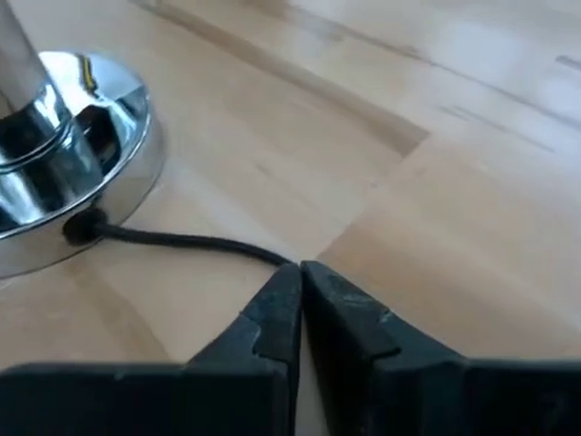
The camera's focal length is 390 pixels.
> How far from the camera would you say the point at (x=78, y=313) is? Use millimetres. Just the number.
111
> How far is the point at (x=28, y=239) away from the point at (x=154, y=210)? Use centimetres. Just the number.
3.9
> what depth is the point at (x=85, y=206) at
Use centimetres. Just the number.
11.7
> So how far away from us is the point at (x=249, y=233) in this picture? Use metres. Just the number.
0.129
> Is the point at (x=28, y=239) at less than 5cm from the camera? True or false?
False
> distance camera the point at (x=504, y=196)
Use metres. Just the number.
0.139
